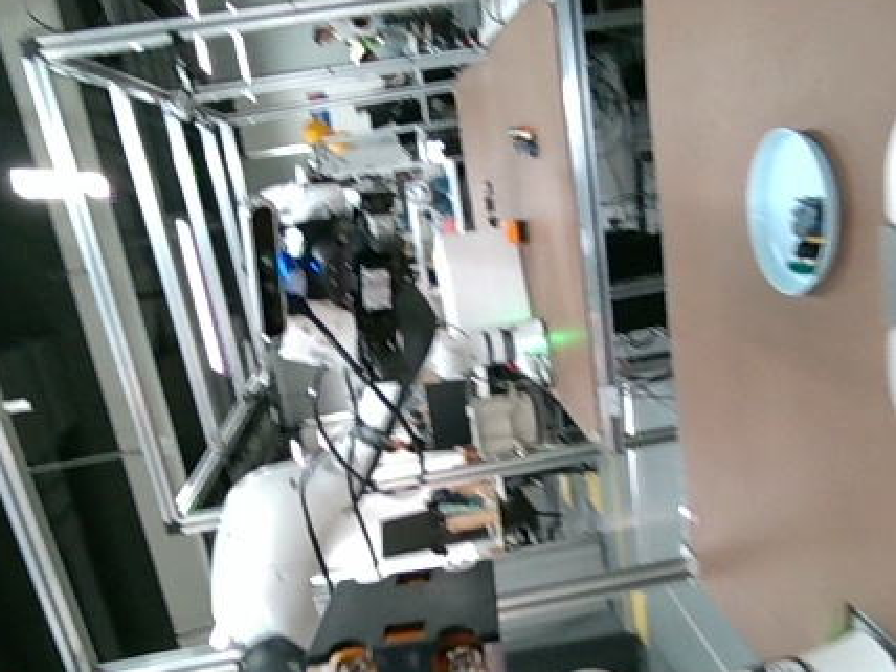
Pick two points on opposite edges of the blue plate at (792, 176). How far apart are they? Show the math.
Physical size ~ 18.0 cm
Edge pixels: (793, 130), (793, 294)
Apparent size = 294 - 130 = 164 px
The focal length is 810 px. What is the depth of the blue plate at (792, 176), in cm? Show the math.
Depth = focal length * physical size / apparent size = 810 * 18.0 / 164 = 88.9 cm
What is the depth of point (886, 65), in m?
0.73
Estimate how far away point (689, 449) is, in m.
1.48
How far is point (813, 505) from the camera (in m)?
1.02
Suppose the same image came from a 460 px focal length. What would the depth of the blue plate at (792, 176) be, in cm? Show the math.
Depth = focal length * physical size / apparent size = 460 * 18.0 / 164 = 50.5 cm
